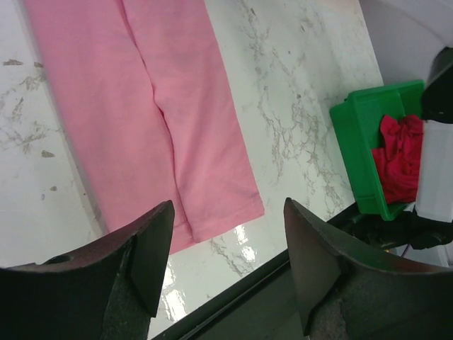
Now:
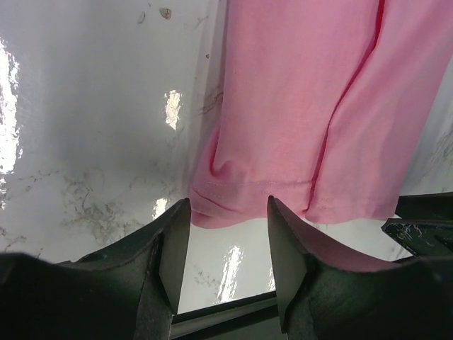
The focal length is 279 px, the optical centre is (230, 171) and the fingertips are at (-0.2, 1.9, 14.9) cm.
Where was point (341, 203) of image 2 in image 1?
[212, 223]
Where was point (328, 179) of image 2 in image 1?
[193, 214]
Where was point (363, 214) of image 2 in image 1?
[240, 222]
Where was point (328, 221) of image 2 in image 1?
[207, 237]
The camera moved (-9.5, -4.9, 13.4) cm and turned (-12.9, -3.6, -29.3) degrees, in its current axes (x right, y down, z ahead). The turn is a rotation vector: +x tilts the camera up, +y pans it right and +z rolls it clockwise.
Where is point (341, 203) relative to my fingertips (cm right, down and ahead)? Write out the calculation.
Same point in image 1: (212, 223)
Lens distortion: small
Without the rotation = (212, 223) rotated by (12.9, 3.6, 29.3) degrees = (222, 151)
Parallax in x = 222 − 341 = -119 px
Pixels from centre = 222 − 230 = -8 px
Depth = (focal length × move right − pixels from centre × move ahead) / parallax = (279 × (-9.5) − (-8) × 13.4) / (-119) = (-2650.5 − (-107.2)) / (-119) = -2543.3 / (-119) = 21.4 cm
Right of the camera = (x − centre x) × depth / focal length = (341 − 230) × 21.4 / 279 = 8.5 cm
Down from the camera = (y − centre y) × depth / focal length = (203 − 171) × 21.4 / 279 = 2.5 cm
Offset = (right, down, depth) − fingertips = (8.5, 2.5, 21.4) − (-0.2, 1.9, 14.9) = (8.7, 0.6, 6.5) cm
Between the fingers? no
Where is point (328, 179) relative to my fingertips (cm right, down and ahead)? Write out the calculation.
Same point in image 1: (193, 214)
Lens distortion: small
Without the rotation = (193, 214) rotated by (12.9, 3.6, 29.3) degrees = (210, 134)
Parallax in x = 210 − 328 = -118 px
Pixels from centre = 210 − 230 = -20 px
Depth = (focal length × move right − pixels from centre × move ahead) / parallax = (279 × (-9.5) − (-20) × 13.4) / (-118) = (-2650.5 − (-268)) / (-118) = -2382.5 / (-118) = 20.2 cm
Right of the camera = (x − centre x) × depth / focal length = (328 − 230) × 20.2 / 279 = 7.1 cm
Down from the camera = (y − centre y) × depth / focal length = (179 − 171) × 20.2 / 279 = 0.6 cm
Offset = (right, down, depth) − fingertips = (7.1, 0.6, 20.2) − (-0.2, 1.9, 14.9) = (7.3, -1.3, 5.3) cm
Between the fingers? no
